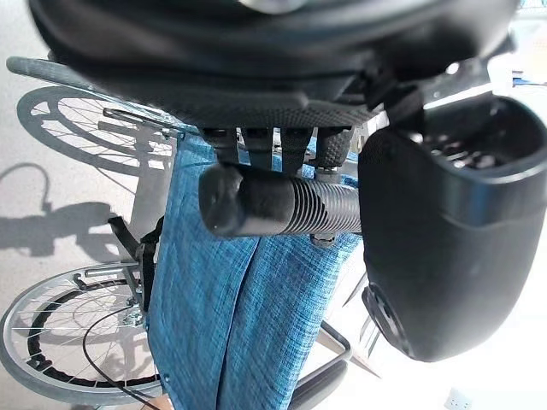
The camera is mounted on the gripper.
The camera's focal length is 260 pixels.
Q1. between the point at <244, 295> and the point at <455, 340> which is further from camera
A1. the point at <244, 295>

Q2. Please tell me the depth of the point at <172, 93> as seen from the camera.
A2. 60 millimetres

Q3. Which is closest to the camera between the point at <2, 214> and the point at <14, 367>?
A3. the point at <14, 367>

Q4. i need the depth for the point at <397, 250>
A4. 62 millimetres

